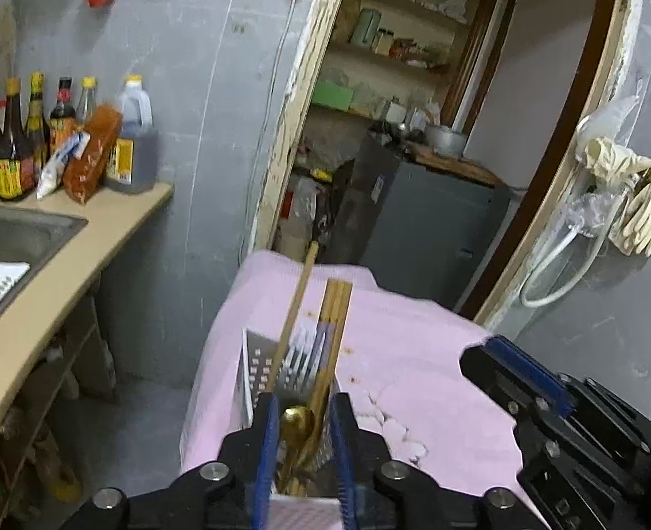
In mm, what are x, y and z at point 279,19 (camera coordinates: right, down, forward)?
(-82, -498, 582)

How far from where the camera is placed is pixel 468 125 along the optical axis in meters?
1.69

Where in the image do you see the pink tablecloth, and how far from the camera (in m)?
[424, 385], 0.456 m

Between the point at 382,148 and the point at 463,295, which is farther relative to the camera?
the point at 463,295

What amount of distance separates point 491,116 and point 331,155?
89.8 cm

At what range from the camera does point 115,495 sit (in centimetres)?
5.7

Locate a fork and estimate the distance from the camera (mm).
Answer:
(303, 351), 244 mm

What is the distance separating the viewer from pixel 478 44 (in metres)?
1.54

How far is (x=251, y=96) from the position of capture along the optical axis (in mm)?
667

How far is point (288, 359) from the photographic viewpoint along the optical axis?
240 mm

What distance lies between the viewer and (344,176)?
170.6cm

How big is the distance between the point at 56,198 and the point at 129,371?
2.357 feet

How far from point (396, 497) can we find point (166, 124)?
31.52 inches

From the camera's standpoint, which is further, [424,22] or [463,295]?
[424,22]

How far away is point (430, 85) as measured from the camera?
72.33 inches

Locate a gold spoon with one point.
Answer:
[297,420]

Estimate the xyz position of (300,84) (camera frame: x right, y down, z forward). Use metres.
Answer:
(-0.047, -0.379, 0.669)

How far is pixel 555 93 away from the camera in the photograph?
1014 millimetres

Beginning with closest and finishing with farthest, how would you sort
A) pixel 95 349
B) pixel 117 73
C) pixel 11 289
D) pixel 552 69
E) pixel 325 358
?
1. pixel 325 358
2. pixel 11 289
3. pixel 117 73
4. pixel 95 349
5. pixel 552 69

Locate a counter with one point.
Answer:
(39,328)

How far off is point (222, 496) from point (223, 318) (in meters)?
0.41

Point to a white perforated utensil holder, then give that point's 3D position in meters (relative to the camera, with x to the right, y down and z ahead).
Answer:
[303,517], at (-0.011, 0.146, 0.168)
